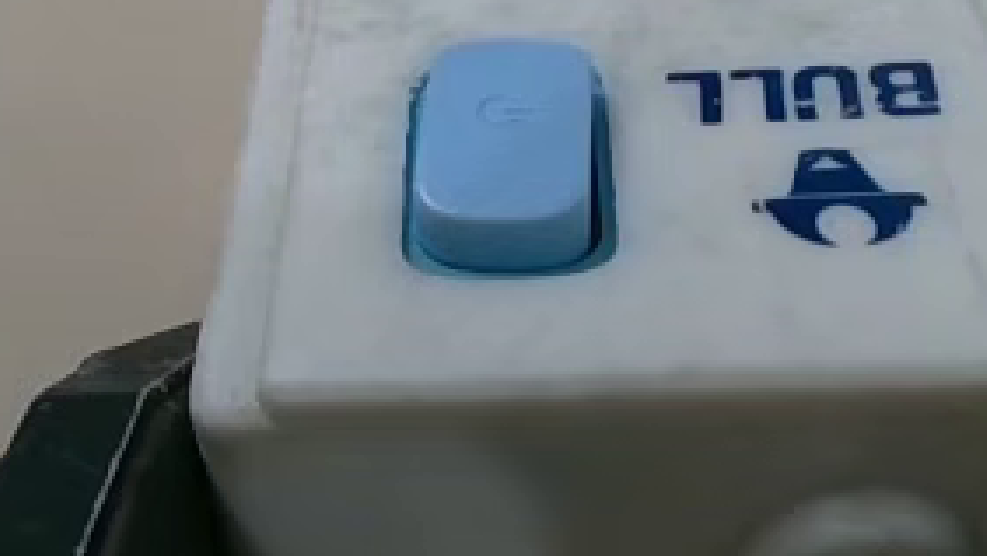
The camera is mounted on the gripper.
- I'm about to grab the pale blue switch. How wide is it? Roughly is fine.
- 11 mm
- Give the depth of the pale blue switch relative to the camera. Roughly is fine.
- 85 mm
